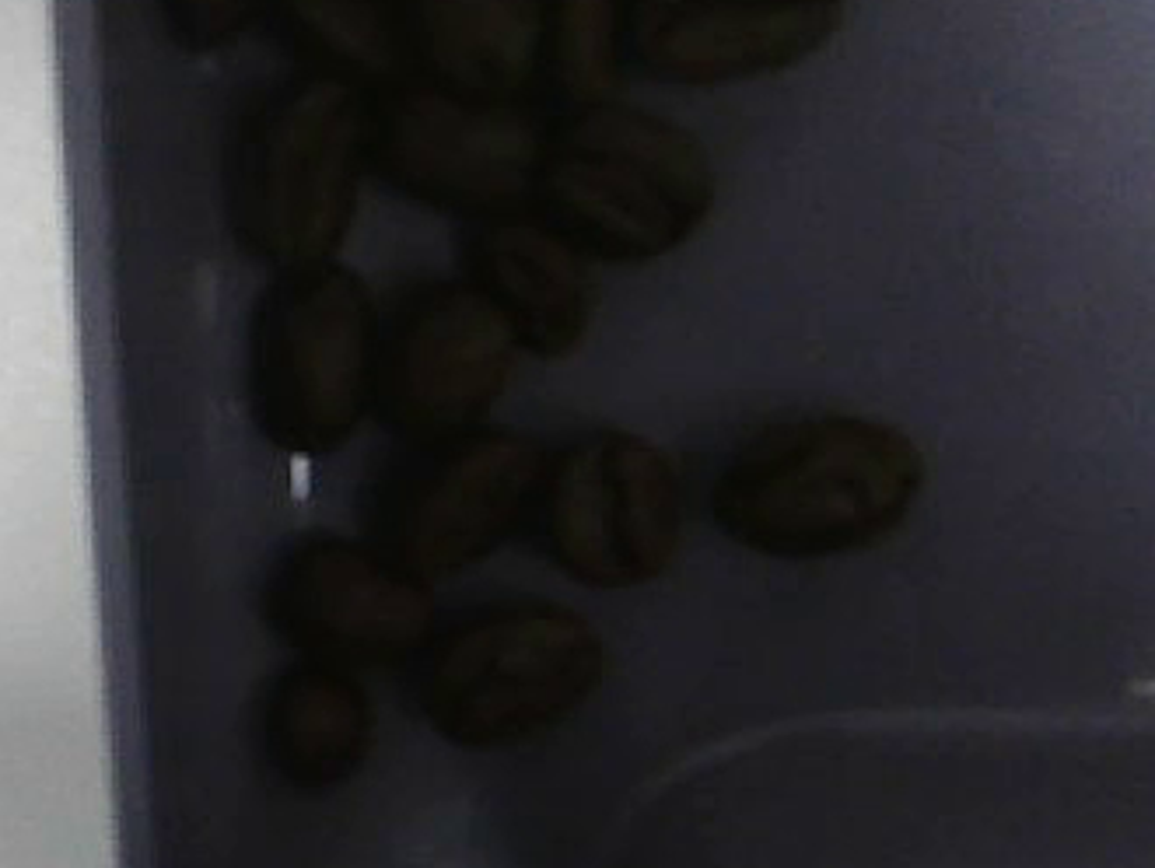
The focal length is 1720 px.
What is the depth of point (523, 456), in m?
0.119
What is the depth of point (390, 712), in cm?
12.7
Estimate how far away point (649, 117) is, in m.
0.114
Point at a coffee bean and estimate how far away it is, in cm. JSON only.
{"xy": [834, 481], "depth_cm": 12.0}
